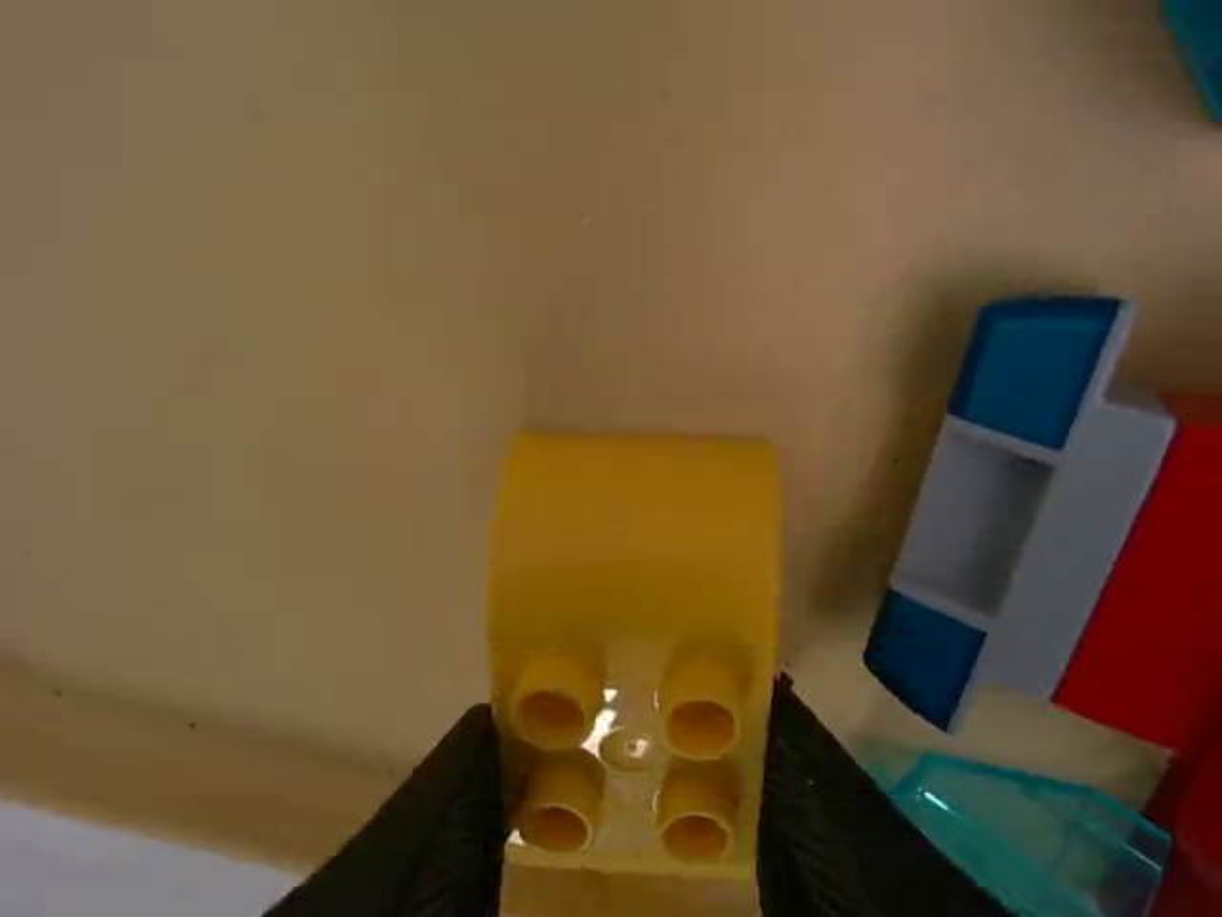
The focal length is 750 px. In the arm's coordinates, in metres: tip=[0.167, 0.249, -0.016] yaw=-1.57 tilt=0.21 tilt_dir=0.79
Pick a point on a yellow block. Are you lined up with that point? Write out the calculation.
Yellow block: at (634, 537)
Where the gripper would land: (631, 736)
Offset right in the picture ≈ 0.001 m
Offset up in the picture ≈ 0.029 m
Picture right, in the arm's axes = (cos(yaw), sin(yaw)) = (cos(-1.57), sin(-1.57)) = (0.001, -1.000)
Picture up, in the arm's axes = (-sin(yaw), cos(yaw)) = (1.000, 0.001)
Move = offset right × picture right + offset up × picture up = 0.001 × (0.001, -1.000) + 0.029 × (1.000, 0.001) = (0.029, -0.001) m
Target = tip + move = (0.167, 0.249) + (0.029, -0.001) = (0.196, 0.248) m
Length of the move = √(0.029² + (-0.001)²) = 0.029 m
Lined up (within 0.02 m)? 0.029 ≥ 0.02, so no
